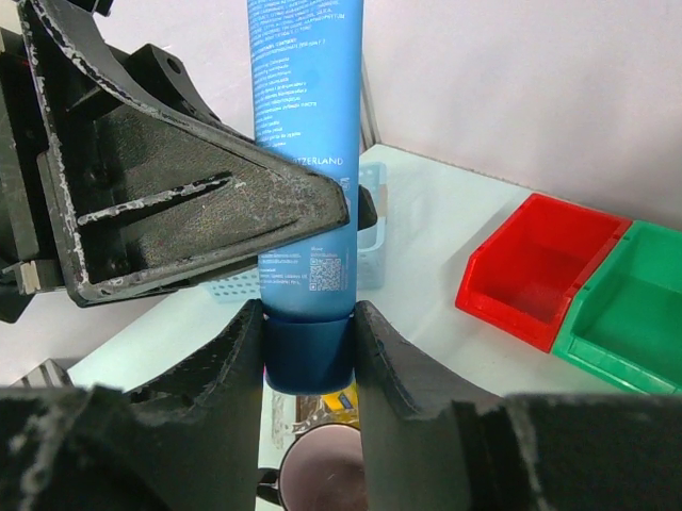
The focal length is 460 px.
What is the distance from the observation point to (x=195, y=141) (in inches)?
5.13

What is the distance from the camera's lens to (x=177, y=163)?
0.434ft

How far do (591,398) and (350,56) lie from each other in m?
0.112

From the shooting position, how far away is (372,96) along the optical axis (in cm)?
90.4

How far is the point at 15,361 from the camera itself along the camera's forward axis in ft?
2.184

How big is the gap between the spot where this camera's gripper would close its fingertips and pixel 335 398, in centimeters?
27.8

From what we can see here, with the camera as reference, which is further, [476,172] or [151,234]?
[476,172]

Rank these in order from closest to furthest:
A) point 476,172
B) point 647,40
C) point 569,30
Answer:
point 647,40 < point 569,30 < point 476,172

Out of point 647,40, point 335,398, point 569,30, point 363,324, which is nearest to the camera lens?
point 363,324

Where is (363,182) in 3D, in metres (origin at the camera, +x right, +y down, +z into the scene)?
(0.037, -0.121, 0.767)

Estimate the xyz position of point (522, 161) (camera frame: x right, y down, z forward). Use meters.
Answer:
(0.284, -0.148, 0.738)

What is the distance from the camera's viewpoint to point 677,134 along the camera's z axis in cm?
55.8

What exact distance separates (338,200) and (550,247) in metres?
0.573

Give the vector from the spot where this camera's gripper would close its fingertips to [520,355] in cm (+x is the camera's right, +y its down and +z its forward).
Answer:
(21.2, 9.5, 37.9)

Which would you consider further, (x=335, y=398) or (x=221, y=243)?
(x=335, y=398)

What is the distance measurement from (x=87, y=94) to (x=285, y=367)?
0.102 metres

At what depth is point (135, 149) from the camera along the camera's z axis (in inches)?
5.40

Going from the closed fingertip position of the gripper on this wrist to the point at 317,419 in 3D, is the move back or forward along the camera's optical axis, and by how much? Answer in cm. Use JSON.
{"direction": "forward", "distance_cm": 25.7}

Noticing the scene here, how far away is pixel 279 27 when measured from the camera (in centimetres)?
12.4

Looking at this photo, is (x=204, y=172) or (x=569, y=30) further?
(x=569, y=30)

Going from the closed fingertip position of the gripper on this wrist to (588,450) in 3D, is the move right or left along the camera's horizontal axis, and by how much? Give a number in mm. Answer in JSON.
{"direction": "right", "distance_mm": 28}

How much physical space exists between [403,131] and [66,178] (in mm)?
827

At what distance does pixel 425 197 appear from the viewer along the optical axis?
77.5cm

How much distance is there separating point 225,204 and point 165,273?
0.027 metres

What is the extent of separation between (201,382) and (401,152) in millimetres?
852

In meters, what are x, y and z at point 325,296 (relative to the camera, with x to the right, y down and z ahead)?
(-0.005, 0.012, 0.129)

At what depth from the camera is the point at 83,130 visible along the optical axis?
0.457 feet
